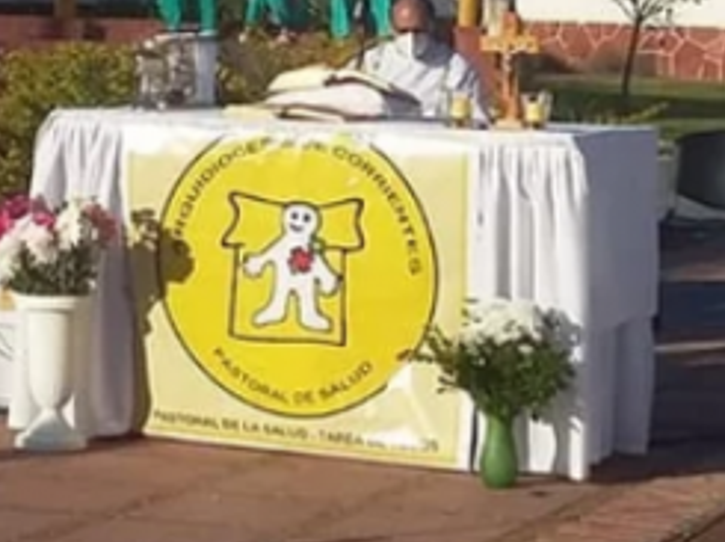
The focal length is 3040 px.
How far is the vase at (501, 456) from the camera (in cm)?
916.4
